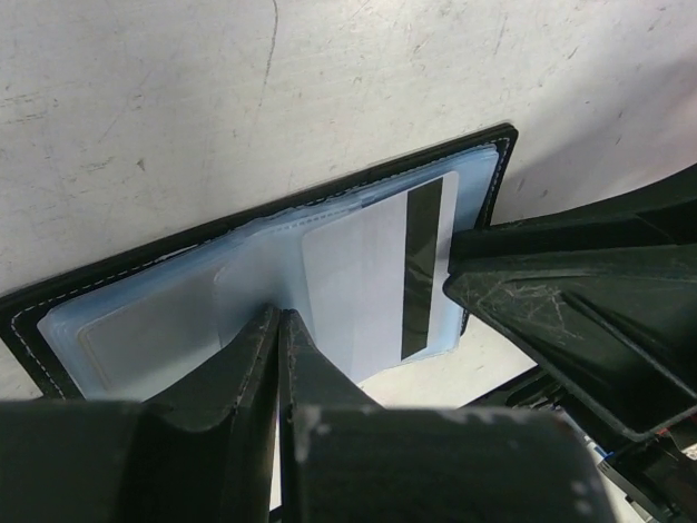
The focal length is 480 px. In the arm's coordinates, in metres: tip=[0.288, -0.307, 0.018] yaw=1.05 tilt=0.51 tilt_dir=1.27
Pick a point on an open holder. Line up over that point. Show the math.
Open holder: pixel (150, 329)
Spot straight below the gripper: (266, 297)
Error right in the image ≈ -0.037 m
Error up in the image ≈ 0.014 m (measured in the arm's xy plane; from this camera angle, the point appears below the landing spot)
Image right, in the arm's axes = (cos(yaw), sin(yaw)) = (cos(1.05), sin(1.05)) = (0.498, 0.867)
Image up, in the arm's axes = (-sin(yaw), cos(yaw)) = (-0.867, 0.498)
Move = error right × image right + error up × image up = -0.037 × (0.498, 0.867) + 0.014 × (-0.867, 0.498) = (-0.031, -0.025) m
Goal = tip + move = (0.288, -0.307) + (-0.031, -0.025) = (0.257, -0.332) m
Distance to move = √((-0.031)² + (-0.025)²) = 0.040 m
Lined up to begin with (within 0.02 m)? 0.040 ≥ 0.02, so no
